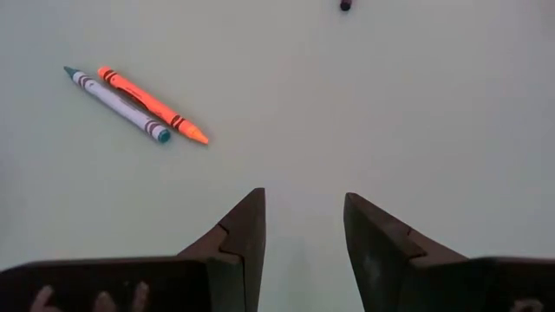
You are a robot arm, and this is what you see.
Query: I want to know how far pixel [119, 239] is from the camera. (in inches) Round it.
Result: 6in.
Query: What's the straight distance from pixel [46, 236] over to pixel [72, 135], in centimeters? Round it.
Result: 6cm.
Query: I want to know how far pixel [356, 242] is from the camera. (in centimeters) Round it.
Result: 9cm.
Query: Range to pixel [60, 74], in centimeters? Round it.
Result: 19cm.
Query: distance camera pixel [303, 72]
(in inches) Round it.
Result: 8in.
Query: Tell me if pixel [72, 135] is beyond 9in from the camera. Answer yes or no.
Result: No.
